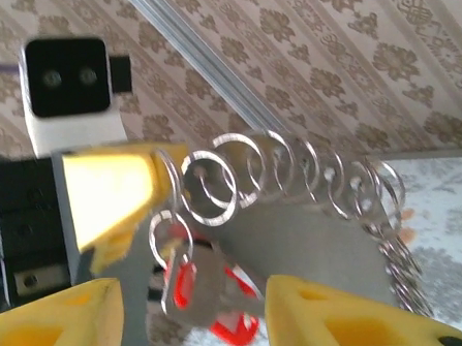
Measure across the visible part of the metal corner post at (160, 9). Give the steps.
True size ≈ 5.0 cm
Edges: (149, 20), (167, 3)
Apparent size = √((167 − 149)² + (20 − 3)²) = 25 px
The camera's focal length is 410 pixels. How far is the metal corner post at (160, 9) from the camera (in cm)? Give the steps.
Distance from the camera = focal length × true size / apparent size = 410 × 5.0 / 25 = 82.0 cm
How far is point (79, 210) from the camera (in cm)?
14.2
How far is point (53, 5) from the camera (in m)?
0.76
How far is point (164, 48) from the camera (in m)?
0.84
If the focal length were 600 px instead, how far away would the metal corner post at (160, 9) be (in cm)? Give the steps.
Distance from the camera = focal length × true size / apparent size = 600 × 5.0 / 25 = 120.0 cm
